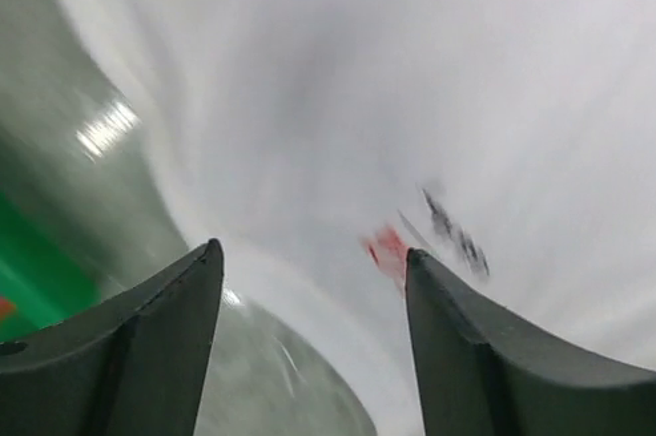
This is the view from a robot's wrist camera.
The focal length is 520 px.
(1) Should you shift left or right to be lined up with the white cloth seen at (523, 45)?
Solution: Right.
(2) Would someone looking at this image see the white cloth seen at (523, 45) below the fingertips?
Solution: No.
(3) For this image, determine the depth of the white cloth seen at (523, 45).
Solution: About 10.4 inches.
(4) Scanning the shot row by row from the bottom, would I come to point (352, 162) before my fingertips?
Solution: No.
